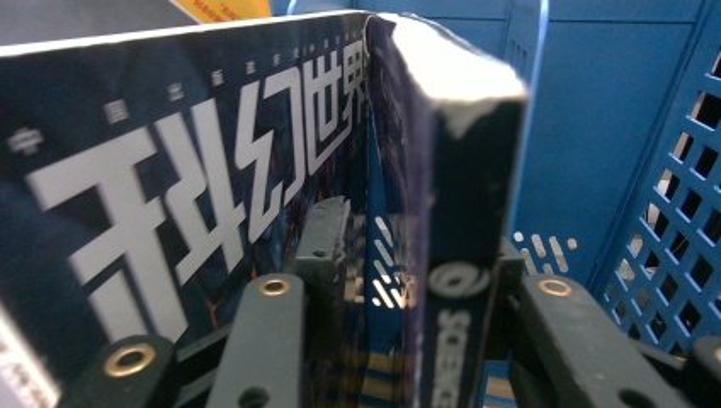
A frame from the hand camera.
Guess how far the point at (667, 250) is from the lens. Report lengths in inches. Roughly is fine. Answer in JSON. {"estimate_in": 7}
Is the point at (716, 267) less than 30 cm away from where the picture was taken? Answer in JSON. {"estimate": true}
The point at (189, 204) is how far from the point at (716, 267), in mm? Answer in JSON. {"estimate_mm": 185}
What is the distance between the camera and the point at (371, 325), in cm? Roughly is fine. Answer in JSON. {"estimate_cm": 30}
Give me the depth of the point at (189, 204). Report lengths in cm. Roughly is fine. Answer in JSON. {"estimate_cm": 7}
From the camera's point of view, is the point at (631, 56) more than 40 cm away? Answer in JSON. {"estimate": false}
